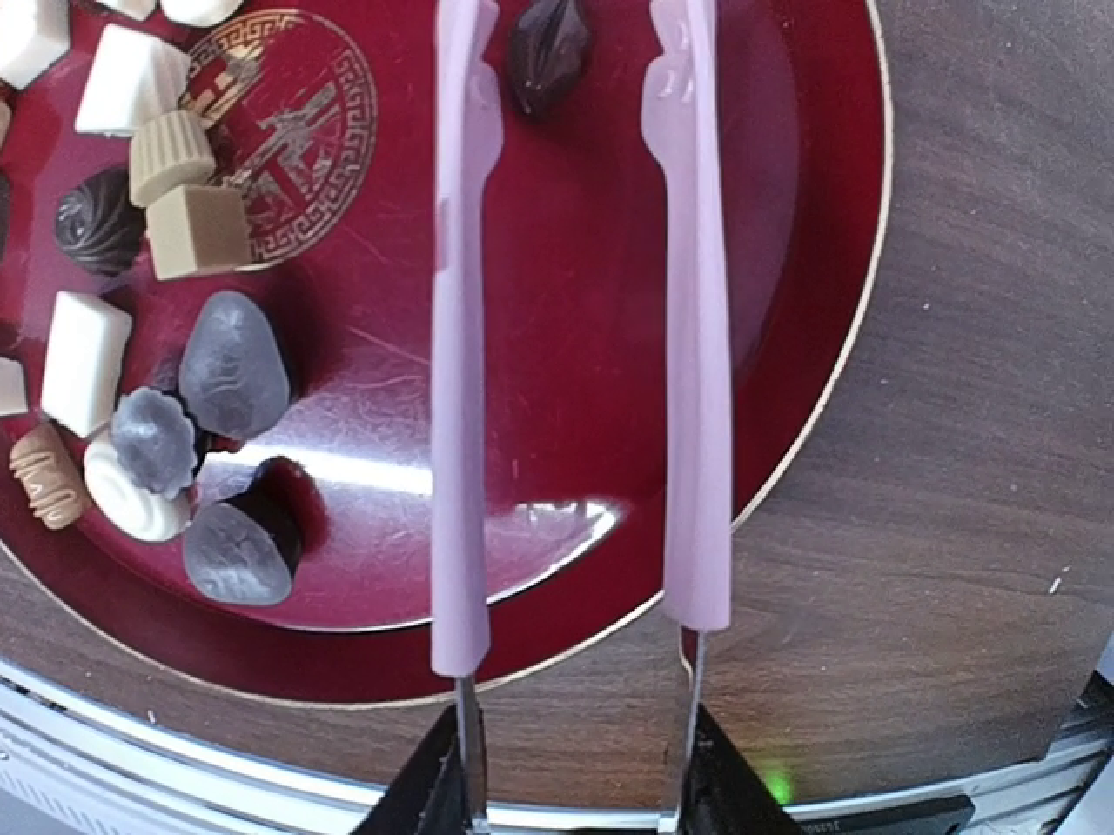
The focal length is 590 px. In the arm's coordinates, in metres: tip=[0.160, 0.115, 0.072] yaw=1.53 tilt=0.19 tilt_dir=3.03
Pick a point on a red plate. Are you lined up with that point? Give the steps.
Red plate: at (315, 87)
Going straight down, the gripper lands at: (571, 581)
Error right in the picture ≈ -0.059 m
Error up in the picture ≈ 0.126 m
Picture right, in the arm's axes = (cos(yaw), sin(yaw)) = (cos(1.53), sin(1.53)) = (0.041, 0.999)
Picture up, in the arm's axes = (-sin(yaw), cos(yaw)) = (-0.999, 0.041)
Move = error right × picture right + error up × picture up = -0.059 × (0.041, 0.999) + 0.126 × (-0.999, 0.041) = (-0.128, -0.054) m
Target = tip + move = (0.160, 0.115) + (-0.128, -0.054) = (0.032, 0.061) m
Length of the move = √((-0.128)² + (-0.054)²) = 0.139 m
Lined up (within 0.02 m)? 0.139 ≥ 0.02, so no
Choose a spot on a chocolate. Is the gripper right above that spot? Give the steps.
Chocolate: at (98, 225)
Going straight down, the gripper lands at: (571, 581)
Error right in the picture ≈ -0.117 m
Error up in the picture ≈ 0.098 m
Picture right, in the arm's axes = (cos(yaw), sin(yaw)) = (cos(1.53), sin(1.53)) = (0.041, 0.999)
Picture up, in the arm's axes = (-sin(yaw), cos(yaw)) = (-0.999, 0.041)
Move = error right × picture right + error up × picture up = -0.117 × (0.041, 0.999) + 0.098 × (-0.999, 0.041) = (-0.103, -0.113) m
Target = tip + move = (0.160, 0.115) + (-0.103, -0.113) = (0.057, 0.002) m
Length of the move = √((-0.103)² + (-0.113)²) = 0.153 m
Lined up (within 0.02 m)? 0.153 ≥ 0.02, so no
